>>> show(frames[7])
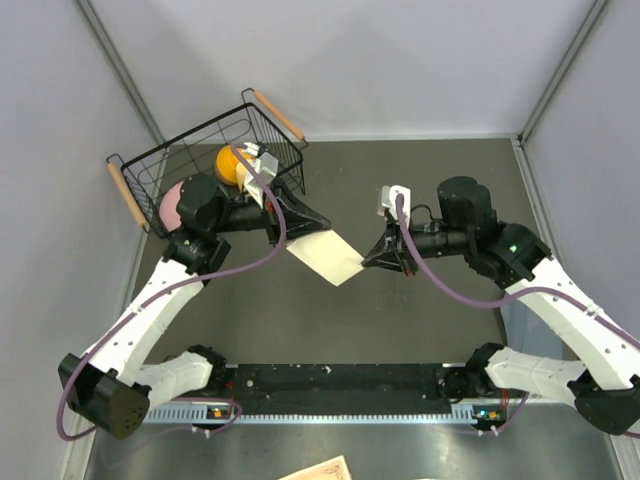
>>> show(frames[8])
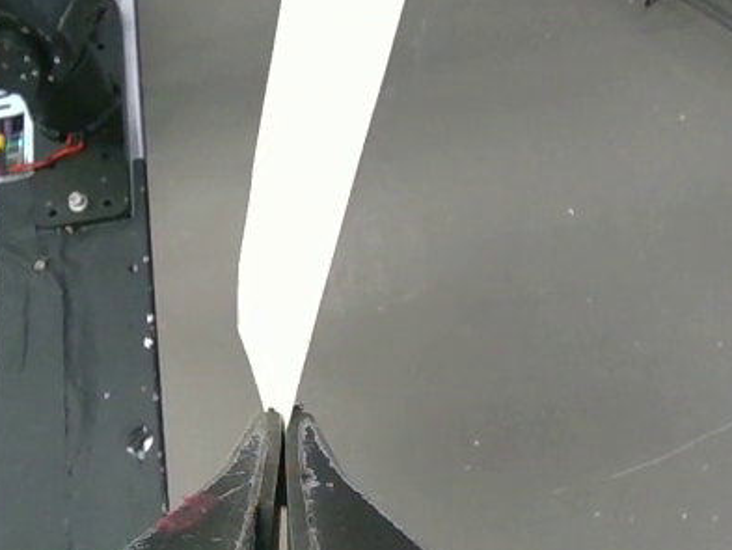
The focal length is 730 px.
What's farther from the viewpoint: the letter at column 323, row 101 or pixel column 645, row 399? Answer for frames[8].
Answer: pixel column 645, row 399
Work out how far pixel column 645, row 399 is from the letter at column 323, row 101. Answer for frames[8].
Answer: about 37.1 cm
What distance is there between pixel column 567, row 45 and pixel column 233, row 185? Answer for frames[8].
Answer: about 26.2 cm
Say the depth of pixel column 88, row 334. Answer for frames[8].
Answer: about 47.4 cm
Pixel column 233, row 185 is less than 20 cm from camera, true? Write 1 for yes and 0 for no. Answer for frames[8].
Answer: 0
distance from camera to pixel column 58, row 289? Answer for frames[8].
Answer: about 48.5 cm
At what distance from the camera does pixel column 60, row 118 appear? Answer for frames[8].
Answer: about 50.6 cm
